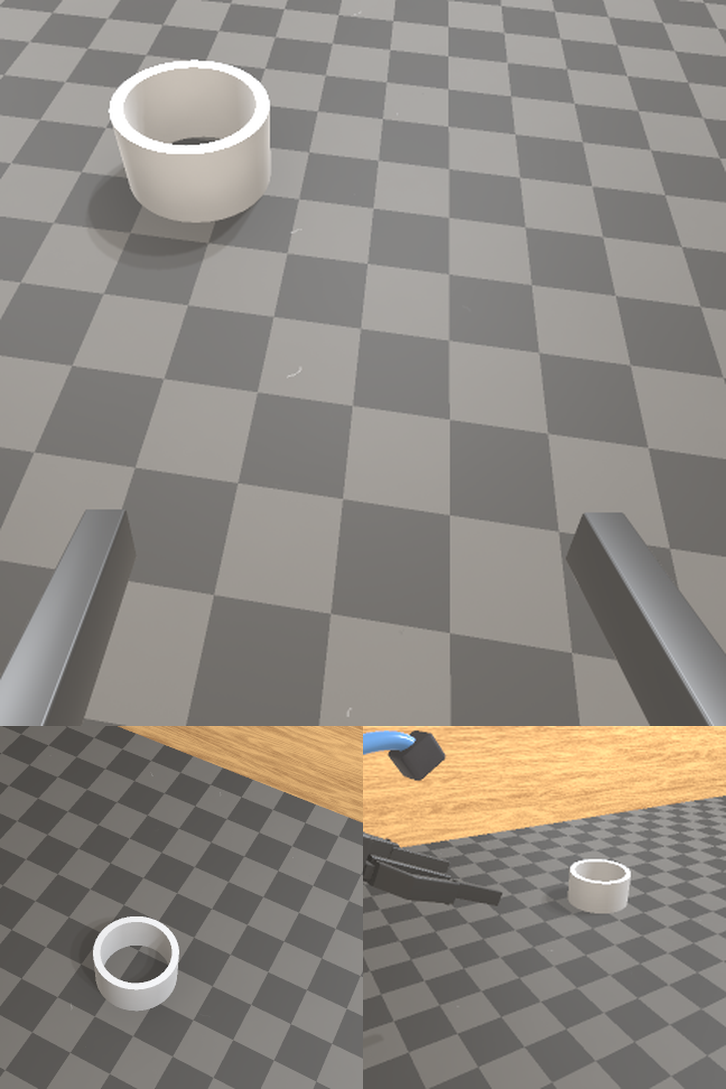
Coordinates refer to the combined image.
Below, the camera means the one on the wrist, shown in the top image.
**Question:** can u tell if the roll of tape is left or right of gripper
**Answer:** Left, judging by the image.

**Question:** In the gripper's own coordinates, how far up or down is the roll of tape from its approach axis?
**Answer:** You need 4 centimetres up.

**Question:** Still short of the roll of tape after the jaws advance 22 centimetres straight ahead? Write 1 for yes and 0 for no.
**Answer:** 1

